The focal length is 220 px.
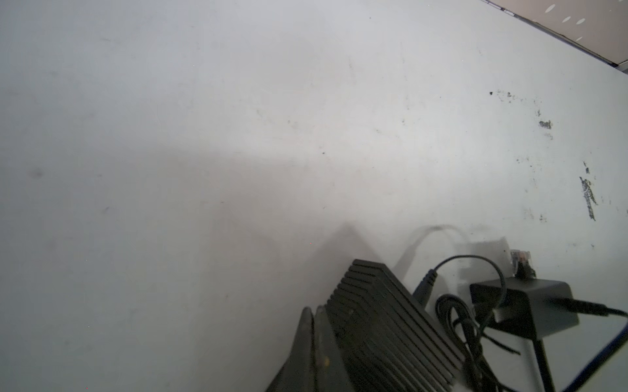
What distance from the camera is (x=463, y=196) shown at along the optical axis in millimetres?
178

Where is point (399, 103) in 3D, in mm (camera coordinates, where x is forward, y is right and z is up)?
(175, 69, 65)

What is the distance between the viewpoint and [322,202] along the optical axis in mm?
133

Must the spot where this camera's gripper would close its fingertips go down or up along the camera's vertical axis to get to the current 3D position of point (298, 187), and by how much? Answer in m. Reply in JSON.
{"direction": "up", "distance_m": 0.053}

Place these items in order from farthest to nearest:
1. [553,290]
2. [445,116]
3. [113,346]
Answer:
[445,116]
[553,290]
[113,346]

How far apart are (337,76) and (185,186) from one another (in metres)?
0.120

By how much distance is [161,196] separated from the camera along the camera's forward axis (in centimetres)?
10.5

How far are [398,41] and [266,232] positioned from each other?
18.9 centimetres

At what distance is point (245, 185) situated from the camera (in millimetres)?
119

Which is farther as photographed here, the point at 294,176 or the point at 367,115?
the point at 367,115

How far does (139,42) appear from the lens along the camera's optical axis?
0.382ft

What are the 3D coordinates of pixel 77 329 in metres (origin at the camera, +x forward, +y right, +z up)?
(0.086, -0.091, -0.050)

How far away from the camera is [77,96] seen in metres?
0.102

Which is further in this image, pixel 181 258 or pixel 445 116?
pixel 445 116

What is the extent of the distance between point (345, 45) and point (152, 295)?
0.616 ft

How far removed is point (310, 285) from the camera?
0.395 feet

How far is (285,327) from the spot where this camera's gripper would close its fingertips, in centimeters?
2.6

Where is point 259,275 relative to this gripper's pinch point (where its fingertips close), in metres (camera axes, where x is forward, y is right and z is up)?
(0.019, -0.026, 0.011)

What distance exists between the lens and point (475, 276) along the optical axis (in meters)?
0.164

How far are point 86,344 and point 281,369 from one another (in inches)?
3.15

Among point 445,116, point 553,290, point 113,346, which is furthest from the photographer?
point 445,116

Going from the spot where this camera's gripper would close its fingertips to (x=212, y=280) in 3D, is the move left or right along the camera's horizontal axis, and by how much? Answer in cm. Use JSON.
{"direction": "left", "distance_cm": 4.7}

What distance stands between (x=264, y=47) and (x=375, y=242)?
0.448 ft

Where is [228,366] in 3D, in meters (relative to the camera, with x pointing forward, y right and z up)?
(0.100, -0.039, -0.075)

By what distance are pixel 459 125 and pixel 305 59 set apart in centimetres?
14.5

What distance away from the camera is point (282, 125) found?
0.441 feet
